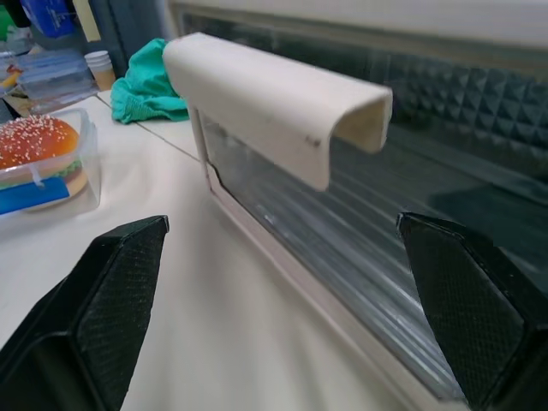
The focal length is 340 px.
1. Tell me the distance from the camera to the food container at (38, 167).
11.6 inches
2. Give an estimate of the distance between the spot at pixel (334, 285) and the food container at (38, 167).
10.7 inches
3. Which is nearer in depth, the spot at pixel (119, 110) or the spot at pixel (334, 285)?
the spot at pixel (334, 285)
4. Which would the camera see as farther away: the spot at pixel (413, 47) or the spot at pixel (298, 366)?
the spot at pixel (298, 366)
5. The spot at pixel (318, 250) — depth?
8.6 inches
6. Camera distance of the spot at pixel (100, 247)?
2.8 inches
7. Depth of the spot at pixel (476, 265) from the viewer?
2.6 inches
